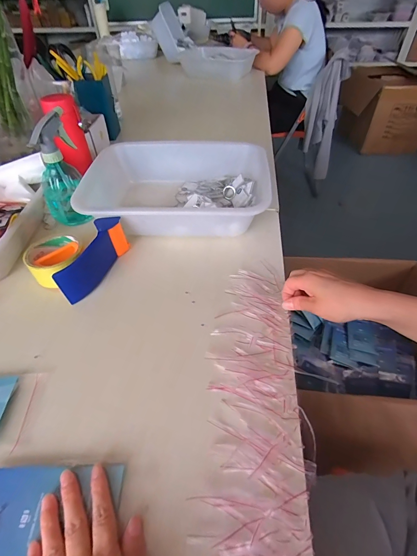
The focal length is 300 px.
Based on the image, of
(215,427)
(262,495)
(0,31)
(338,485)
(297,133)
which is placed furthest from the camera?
(297,133)

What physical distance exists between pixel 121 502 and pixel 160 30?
68.50 inches

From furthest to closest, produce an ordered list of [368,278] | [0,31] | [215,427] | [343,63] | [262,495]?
[343,63] > [368,278] > [0,31] > [215,427] > [262,495]

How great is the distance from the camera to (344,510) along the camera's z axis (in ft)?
1.257

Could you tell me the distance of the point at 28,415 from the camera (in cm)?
33.6

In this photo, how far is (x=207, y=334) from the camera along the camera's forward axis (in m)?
0.403

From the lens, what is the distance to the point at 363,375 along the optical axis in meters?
0.870

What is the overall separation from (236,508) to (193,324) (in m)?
0.210

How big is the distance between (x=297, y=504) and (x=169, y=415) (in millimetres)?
151

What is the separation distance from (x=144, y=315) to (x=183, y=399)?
0.134 m

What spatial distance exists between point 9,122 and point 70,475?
624 mm

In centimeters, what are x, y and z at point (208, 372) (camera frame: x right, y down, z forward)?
(0.0, 11.7, 36.7)

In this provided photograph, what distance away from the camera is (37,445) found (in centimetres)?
31.2

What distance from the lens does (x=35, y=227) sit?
532mm

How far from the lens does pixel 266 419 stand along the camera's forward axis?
32.5 cm

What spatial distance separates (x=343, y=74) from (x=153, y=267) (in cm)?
163.2

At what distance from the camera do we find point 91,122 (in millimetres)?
771

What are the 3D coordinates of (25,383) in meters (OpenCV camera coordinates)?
(-0.223, 0.128, 0.360)

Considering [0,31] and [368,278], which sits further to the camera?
[368,278]

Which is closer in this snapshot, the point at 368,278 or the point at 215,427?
the point at 215,427

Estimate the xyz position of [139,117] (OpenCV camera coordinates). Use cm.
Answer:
(-33.0, -76.6, 141.6)

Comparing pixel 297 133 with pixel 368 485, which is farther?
pixel 297 133

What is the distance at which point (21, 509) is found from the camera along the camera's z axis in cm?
27.4
